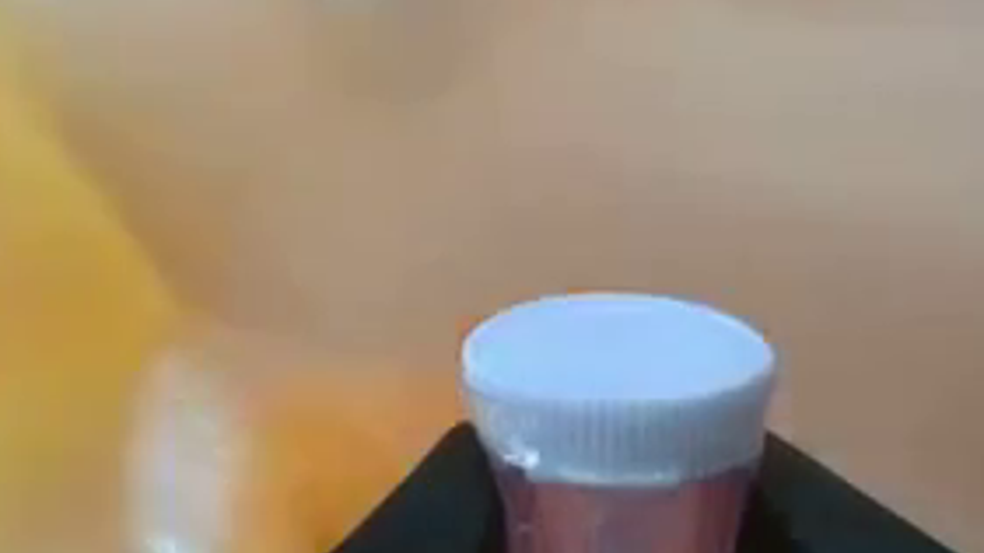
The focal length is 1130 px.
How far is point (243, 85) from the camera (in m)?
0.258
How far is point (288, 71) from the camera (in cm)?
25.4
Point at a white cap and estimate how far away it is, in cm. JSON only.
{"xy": [618, 379], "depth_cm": 9.5}
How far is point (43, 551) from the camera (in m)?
0.211
